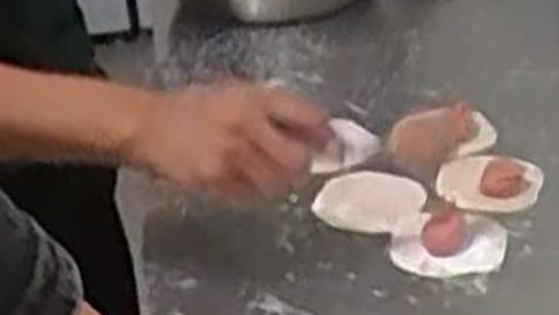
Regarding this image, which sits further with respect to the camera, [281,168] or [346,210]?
[346,210]

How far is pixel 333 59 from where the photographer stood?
1208mm

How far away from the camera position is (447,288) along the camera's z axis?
82.6 centimetres

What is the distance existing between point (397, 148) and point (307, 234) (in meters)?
0.153

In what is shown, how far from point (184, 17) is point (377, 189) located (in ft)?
1.670

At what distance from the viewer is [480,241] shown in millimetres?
868

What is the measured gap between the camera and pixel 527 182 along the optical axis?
3.036 ft

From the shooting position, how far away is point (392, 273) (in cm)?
84.2

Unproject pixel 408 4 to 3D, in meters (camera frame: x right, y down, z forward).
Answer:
(0.146, -0.174, 1.348)

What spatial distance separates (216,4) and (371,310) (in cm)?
60.9

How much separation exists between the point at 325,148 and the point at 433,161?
0.647ft

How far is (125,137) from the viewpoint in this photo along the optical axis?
2.744 ft

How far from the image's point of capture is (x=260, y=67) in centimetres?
125.6

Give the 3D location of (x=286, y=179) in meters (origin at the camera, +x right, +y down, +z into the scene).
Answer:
(0.005, 0.015, 0.816)

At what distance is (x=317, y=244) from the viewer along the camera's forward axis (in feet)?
2.895

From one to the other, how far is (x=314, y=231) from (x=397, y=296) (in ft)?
0.335

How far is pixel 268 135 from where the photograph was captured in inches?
31.47

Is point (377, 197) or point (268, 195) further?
point (377, 197)

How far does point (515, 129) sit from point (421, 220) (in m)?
0.244

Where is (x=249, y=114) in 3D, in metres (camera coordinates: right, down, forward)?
(-0.019, -0.028, 0.783)
